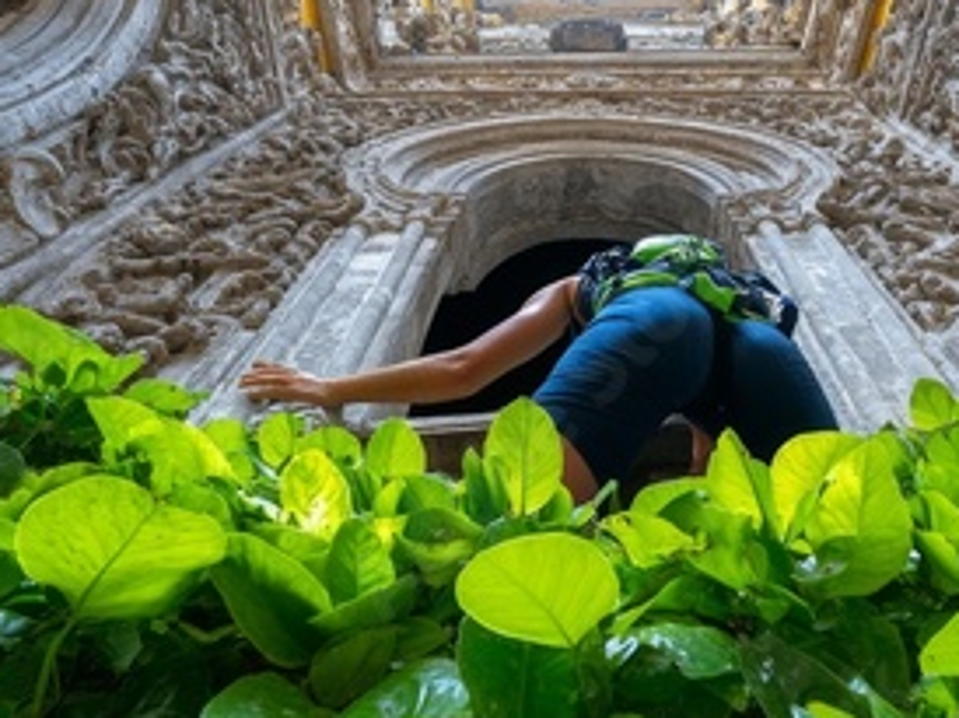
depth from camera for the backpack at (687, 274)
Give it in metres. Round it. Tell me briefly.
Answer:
I'd estimate 1.6 m.
